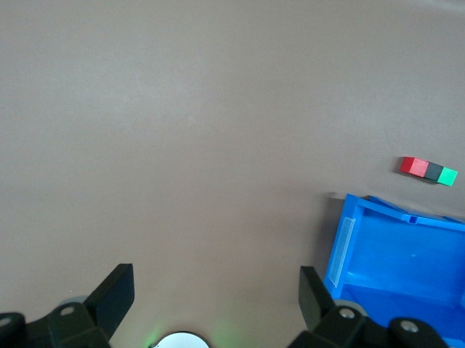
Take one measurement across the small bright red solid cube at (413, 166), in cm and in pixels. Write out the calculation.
Real span ≈ 3.6 cm
Edges: (411, 174), (417, 158)
Span in the image = √((417 - 411)² + (174 - 158)²) = 17 px
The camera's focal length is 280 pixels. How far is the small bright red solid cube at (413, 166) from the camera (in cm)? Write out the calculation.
Depth = focal length · real span / span in the image = 280 · 3.6 / 17 = 59.3 cm
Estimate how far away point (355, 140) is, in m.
0.608
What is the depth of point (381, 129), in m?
0.606
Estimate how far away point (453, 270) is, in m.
0.653
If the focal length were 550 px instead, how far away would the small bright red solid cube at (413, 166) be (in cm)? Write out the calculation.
Depth = focal length · real span / span in the image = 550 · 3.6 / 17 = 116.5 cm
